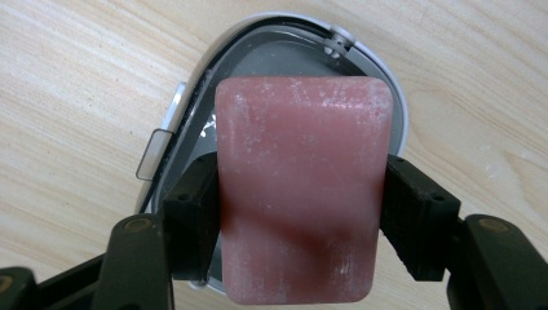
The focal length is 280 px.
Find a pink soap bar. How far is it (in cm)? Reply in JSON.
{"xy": [303, 125], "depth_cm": 7.7}
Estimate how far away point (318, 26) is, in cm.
11.9
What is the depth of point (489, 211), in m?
0.18
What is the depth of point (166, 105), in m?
0.16
